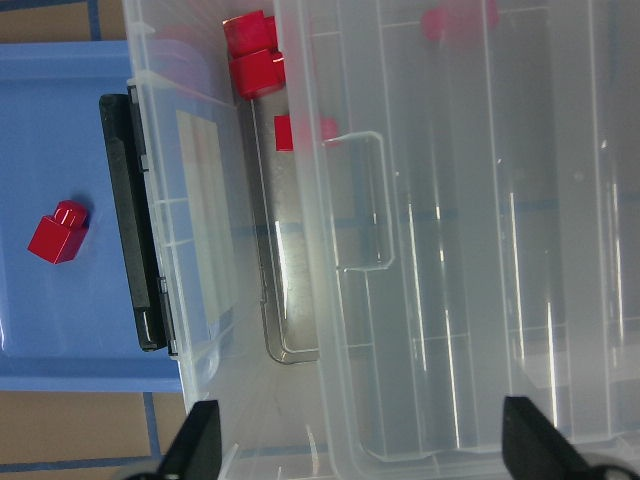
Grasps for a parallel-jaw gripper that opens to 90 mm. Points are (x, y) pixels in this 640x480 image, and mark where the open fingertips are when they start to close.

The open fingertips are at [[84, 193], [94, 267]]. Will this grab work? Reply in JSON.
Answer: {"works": false, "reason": "slips"}

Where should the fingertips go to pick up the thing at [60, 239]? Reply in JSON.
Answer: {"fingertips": [[25, 221], [103, 248]]}

